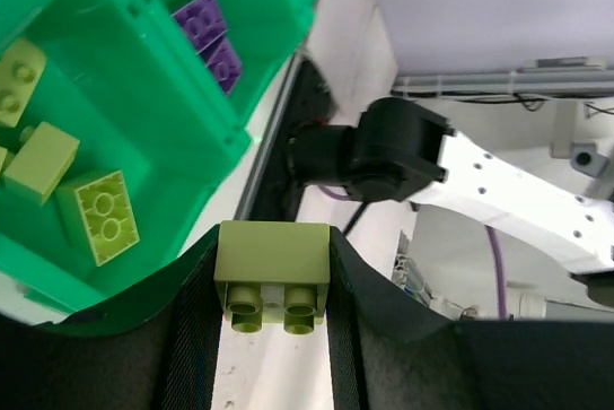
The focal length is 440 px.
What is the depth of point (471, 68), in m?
0.702
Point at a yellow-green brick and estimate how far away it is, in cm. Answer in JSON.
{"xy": [42, 162], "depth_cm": 20.4}
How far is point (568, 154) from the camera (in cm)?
74.9
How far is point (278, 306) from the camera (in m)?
0.130
